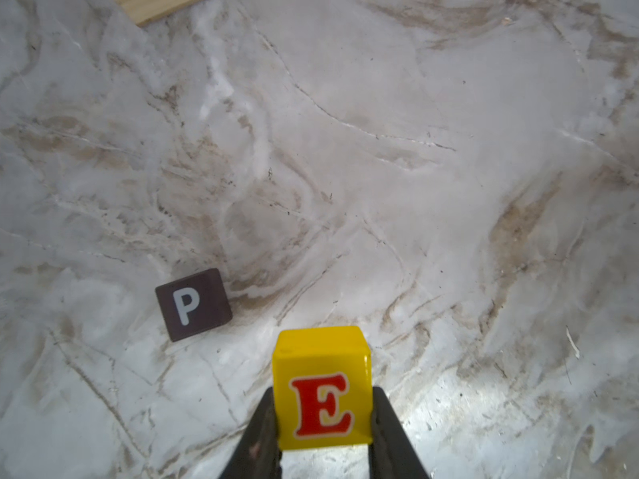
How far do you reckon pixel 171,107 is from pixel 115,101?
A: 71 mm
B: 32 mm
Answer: B
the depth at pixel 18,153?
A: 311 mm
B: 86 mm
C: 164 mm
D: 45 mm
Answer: C
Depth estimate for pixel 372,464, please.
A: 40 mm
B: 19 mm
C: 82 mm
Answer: C
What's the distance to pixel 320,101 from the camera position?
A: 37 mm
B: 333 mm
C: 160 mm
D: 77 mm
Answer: C
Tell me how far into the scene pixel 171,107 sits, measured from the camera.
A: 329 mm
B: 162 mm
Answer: B
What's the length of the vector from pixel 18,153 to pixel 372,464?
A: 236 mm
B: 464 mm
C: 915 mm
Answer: A
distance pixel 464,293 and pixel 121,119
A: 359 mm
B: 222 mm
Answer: B
